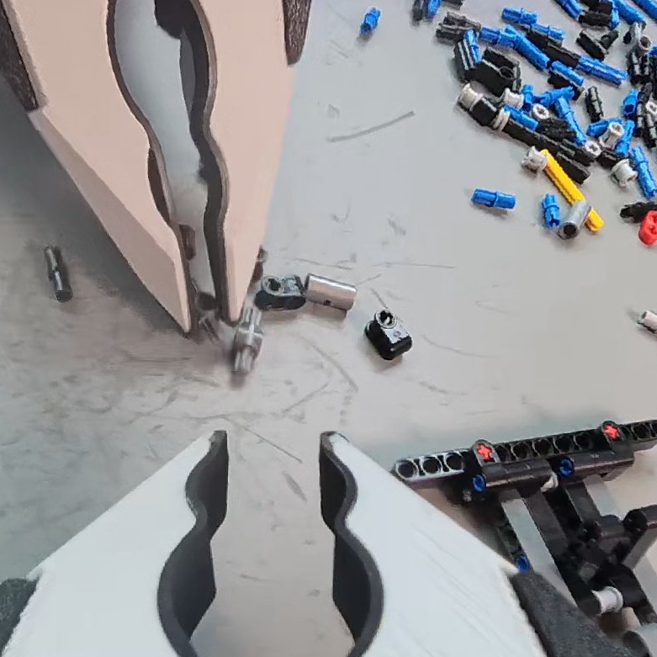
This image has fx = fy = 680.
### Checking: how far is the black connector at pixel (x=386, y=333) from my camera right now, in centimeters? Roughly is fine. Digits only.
22

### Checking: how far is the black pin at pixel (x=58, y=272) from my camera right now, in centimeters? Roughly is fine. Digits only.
20

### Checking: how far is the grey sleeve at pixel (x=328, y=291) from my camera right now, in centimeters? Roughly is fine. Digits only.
22

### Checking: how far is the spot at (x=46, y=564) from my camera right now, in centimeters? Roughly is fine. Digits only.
9

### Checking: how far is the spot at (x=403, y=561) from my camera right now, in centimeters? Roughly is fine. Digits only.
9

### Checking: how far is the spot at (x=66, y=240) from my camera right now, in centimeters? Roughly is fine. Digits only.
21

